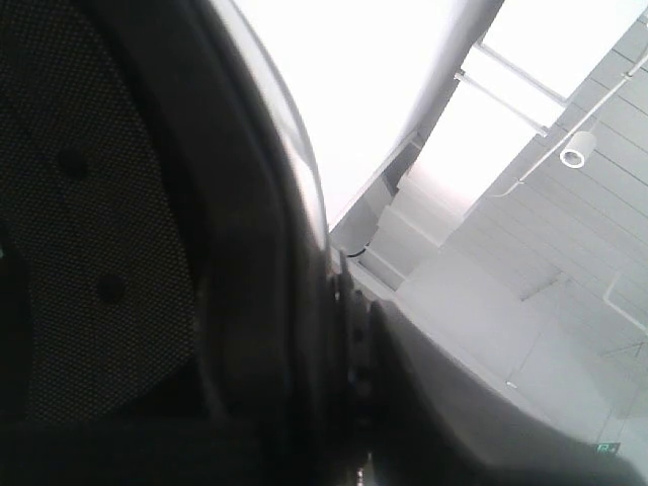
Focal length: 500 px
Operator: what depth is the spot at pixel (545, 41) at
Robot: 2.459 m.
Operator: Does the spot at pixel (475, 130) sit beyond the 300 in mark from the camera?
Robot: No.
